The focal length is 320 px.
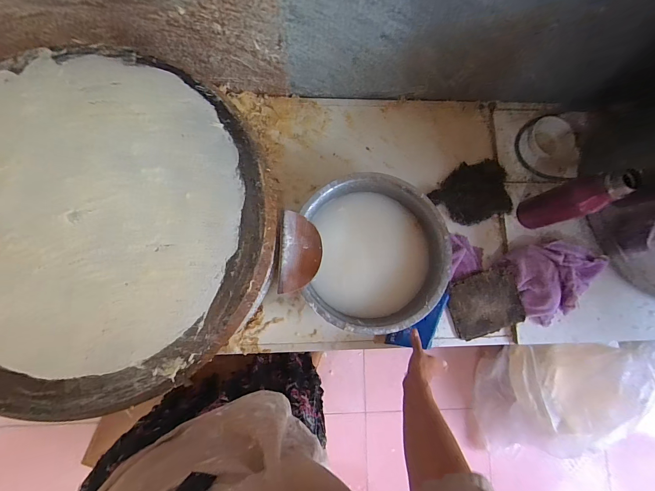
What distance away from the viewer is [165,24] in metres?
0.586

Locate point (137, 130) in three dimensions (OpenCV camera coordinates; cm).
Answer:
(-28.3, -17.1, 47.2)

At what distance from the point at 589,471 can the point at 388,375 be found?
0.768 metres

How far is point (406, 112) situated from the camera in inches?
33.09

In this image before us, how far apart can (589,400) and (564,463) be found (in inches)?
11.89

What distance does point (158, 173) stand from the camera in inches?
18.40

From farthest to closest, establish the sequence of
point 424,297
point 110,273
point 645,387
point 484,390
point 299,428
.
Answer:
point 484,390
point 645,387
point 424,297
point 299,428
point 110,273

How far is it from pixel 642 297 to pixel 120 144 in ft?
3.437

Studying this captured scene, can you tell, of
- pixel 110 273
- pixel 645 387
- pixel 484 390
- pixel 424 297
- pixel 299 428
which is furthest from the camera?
pixel 484 390

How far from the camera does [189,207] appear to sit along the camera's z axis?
46.5 cm

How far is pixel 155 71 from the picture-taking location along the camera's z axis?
0.498 metres

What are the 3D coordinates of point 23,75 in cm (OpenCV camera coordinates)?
(-45.8, -25.7, 47.7)

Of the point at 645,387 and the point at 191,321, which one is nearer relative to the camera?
the point at 191,321

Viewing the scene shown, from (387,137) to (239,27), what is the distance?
0.416 meters

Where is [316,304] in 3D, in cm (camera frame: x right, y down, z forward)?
(-2.2, 12.2, 65.0)

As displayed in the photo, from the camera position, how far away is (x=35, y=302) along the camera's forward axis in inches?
16.72

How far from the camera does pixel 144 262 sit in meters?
0.448

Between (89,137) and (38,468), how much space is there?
160.5 cm

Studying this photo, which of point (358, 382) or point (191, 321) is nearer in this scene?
point (191, 321)

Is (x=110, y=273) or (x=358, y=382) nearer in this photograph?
(x=110, y=273)

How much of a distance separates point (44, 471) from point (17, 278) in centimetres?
146.4

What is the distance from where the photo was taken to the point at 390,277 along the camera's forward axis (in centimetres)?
68.3

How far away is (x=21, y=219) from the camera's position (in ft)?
1.442
